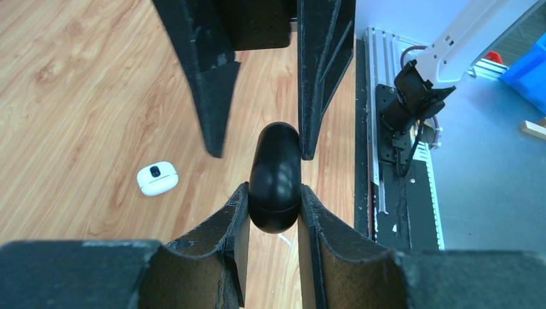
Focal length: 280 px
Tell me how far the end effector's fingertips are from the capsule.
3.1 cm in a straight line.
